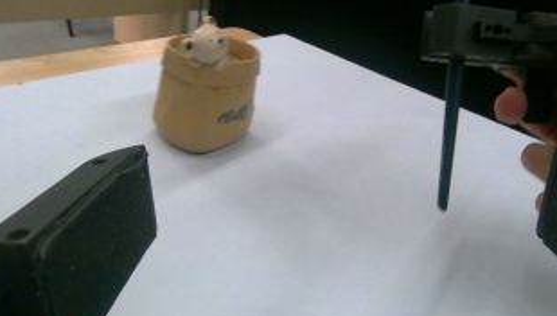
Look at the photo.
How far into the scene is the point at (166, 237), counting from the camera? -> 0.244 meters
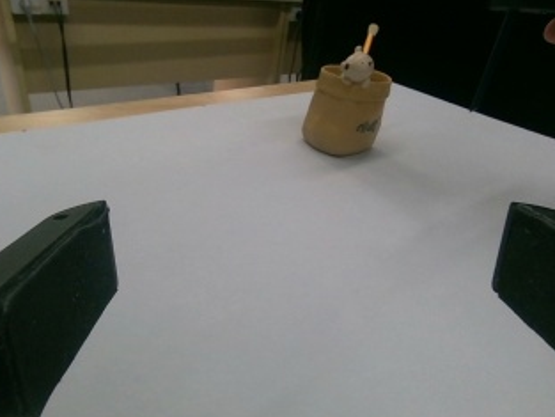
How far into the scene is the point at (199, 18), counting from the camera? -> 1.602 meters
